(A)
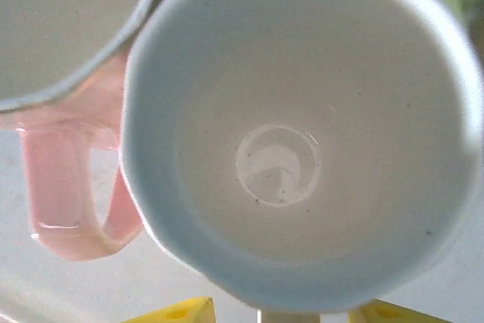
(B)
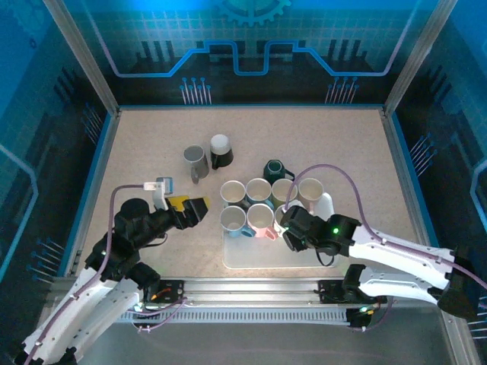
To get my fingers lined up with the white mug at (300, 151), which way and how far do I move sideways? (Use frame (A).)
1.2 cm to the right
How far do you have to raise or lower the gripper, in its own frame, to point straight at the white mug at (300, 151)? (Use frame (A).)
0.9 cm up
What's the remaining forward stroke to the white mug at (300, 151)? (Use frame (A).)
10.6 cm
